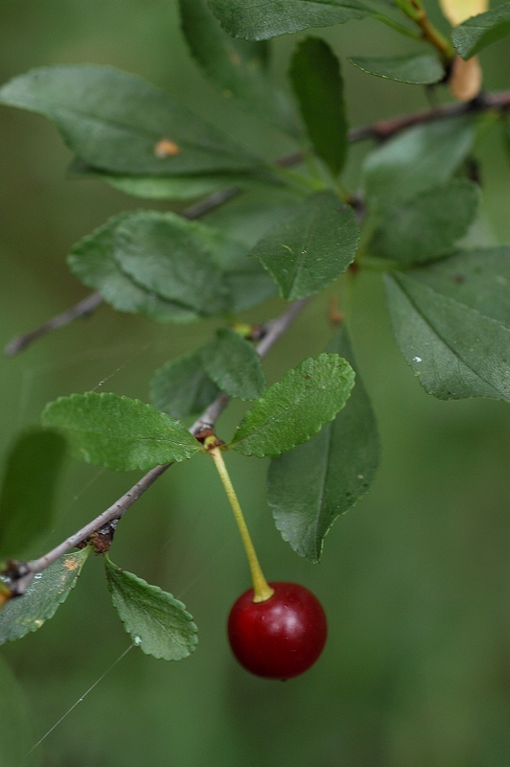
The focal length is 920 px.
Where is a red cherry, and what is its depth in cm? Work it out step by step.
Pixel: (278, 631)
Edges: (231, 647), (324, 615)
Span in the image = √((324 - 231)² + (647 - 615)²) = 98 px
Physical span ≈ 1.5 cm
Distance = focal length × physical span / span in the image = 920 × 1.5 / 98 = 14.1 cm
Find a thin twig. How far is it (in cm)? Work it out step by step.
Pixel: (144, 484)
Edges: (14, 593), (308, 300)
Span in the image = √((308 - 14)² + (593 - 300)²) = 415 px
Physical span ≈ 5.9 cm
Distance = focal length × physical span / span in the image = 920 × 5.9 / 415 = 13.1 cm
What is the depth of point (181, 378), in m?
0.159
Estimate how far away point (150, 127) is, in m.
0.171
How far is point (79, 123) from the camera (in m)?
0.166
